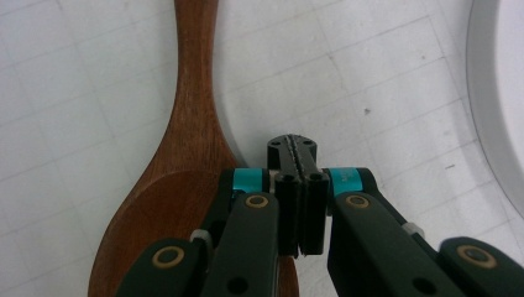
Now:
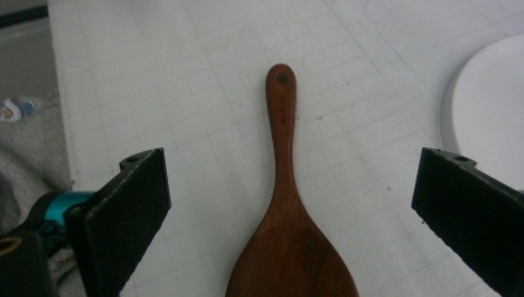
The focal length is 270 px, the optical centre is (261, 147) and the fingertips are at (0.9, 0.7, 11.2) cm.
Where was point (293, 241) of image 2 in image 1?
[203, 195]
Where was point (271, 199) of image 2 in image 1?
[167, 127]
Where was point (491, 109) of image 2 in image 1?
out of view
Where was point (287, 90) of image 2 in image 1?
out of view
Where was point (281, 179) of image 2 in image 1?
[187, 91]
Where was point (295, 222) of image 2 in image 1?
[207, 167]
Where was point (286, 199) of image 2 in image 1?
[192, 129]
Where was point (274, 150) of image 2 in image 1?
[178, 35]
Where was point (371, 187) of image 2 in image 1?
[340, 108]
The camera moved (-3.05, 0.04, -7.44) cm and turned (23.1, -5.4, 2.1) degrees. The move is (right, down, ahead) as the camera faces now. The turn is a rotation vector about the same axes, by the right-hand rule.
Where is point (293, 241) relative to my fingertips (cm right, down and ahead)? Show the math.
In image 1: (203, 195)
Lens distortion: small
Corrected for the turn = (203, 195) rotated by (-23.1, 5.4, -2.1) degrees = (226, 324)
Shift in y = 324 − 241 = 83 px
Pixels from centre = 324 − 147 = 177 px
Depth = (focal length × move down − pixels from centre × move ahead) / shift = (270 × 0.04 − 177 × (-7.44)) / 83 = (10.8 − (-1316.88)) / 83 = 1327.68 / 83 = 16.0 cm
Right of the camera = (x − centre x) × depth / focal length = (293 − 261) × 16.0 / 270 = 1.9 cm
Down from the camera = (y − centre y) × depth / focal length = (241 − 147) × 16.0 / 270 = 5.6 cm
From the fingertips = (right, down, depth) − fingertips = (1.9, 5.6, 16.0) − (0.9, 0.7, 11.2) = (1.0, 4.9, 4.8) cm
Between the fingers? no
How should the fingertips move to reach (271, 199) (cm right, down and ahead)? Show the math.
In image 1: (167, 127)
Lens distortion: small
Corrected for the turn = (167, 127) rotated by (-23.1, 5.4, -2.1) degrees = (192, 241)
Shift in x = 192 − 271 = -79 px
Pixels from centre = 192 − 261 = -69 px
Depth = (focal length × move right − pixels from centre × move ahead) / shift = (270 × (-3.05) − (-69) × (-7.44)) / (-79) = (-823.5 − 513.36) / (-79) = -1336.86 / (-79) = 16.9 cm
Right of the camera = (x − centre x) × depth / focal length = (271 − 261) × 16.9 / 270 = 0.6 cm
Down from the camera = (y − centre y) × depth / focal length = (199 − 147) × 16.9 / 270 = 3.3 cm
From the fingertips = (right, down, depth) − fingertips = (0.6, 3.3, 16.9) − (0.9, 0.7, 11.2) = (-0.3, 2.6, 5.7) cm
Between the fingers? no
